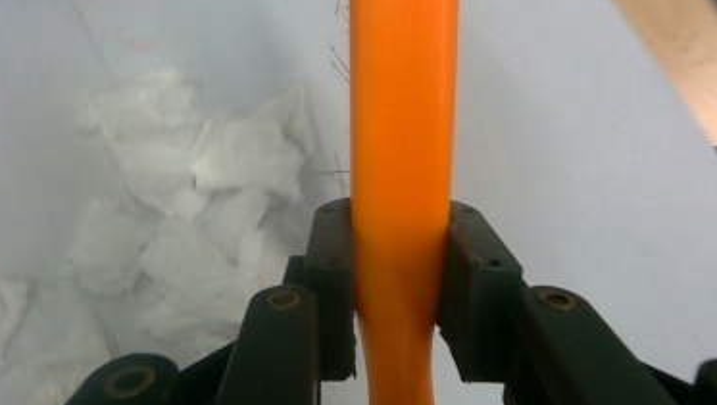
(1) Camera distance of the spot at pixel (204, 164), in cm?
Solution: 21.7 cm or so.
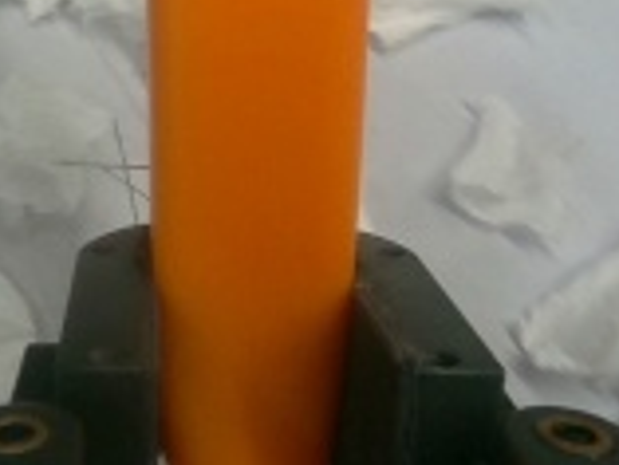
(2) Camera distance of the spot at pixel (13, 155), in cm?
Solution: 23.0 cm or so.
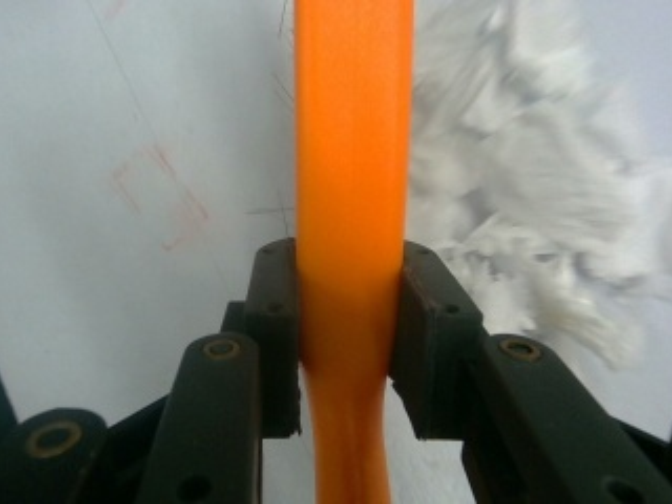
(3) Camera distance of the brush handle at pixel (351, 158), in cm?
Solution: 8.3 cm or so.
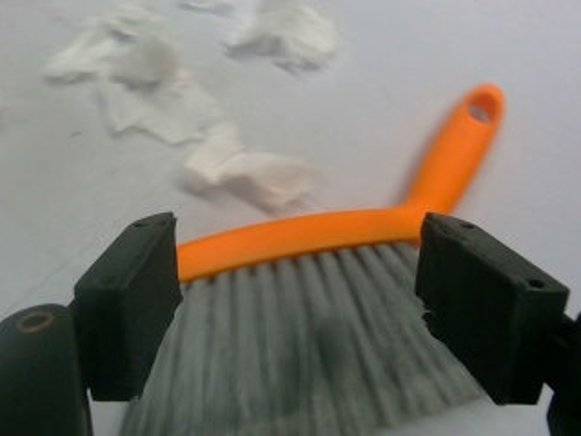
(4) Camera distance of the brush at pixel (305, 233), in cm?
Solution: 14.4 cm or so.
